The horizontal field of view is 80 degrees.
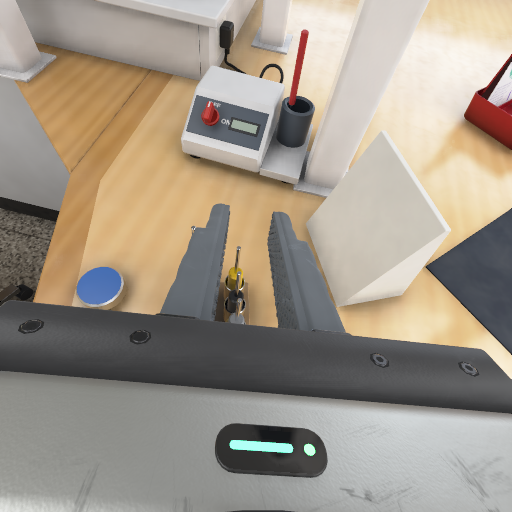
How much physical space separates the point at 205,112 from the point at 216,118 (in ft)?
0.072

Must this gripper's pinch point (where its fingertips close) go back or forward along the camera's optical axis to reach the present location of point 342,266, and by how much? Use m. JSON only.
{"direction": "forward", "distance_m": 0.186}

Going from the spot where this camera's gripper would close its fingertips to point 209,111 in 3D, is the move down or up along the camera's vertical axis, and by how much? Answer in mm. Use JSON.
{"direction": "up", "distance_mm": 194}

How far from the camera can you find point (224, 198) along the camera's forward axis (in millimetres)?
478

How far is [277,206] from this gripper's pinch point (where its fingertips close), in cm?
28.3

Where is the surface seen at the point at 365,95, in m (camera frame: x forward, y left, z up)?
(0.370, -0.134, 0.197)

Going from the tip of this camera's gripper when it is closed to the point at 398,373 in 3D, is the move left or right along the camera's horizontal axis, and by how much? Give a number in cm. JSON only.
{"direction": "right", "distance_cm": 3.9}

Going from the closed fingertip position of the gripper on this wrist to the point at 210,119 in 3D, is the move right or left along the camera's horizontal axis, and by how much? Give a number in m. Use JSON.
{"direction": "left", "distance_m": 0.065}

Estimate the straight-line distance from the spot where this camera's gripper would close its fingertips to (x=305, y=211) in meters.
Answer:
0.292

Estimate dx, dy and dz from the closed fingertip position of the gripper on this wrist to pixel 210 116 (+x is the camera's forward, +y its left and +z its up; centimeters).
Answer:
(24.9, 6.4, 18.9)

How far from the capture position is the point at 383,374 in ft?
0.235

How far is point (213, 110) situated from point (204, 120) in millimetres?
22

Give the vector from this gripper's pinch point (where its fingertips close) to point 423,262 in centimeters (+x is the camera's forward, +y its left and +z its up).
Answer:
(12.1, -18.7, -2.9)

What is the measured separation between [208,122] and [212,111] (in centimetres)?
1.7

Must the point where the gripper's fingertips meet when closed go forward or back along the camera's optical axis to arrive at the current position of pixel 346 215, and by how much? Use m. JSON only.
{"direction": "forward", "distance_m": 0.180}

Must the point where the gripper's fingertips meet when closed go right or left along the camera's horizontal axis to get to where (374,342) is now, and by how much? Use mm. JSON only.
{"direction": "right", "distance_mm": 37}

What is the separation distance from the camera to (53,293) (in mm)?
370

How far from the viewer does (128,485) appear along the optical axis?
0.044 metres

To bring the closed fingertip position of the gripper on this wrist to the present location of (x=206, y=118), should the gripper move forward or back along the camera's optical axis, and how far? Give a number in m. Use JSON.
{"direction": "forward", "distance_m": 0.244}

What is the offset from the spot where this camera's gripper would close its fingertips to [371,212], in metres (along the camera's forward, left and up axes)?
(0.143, -0.139, 0.029)
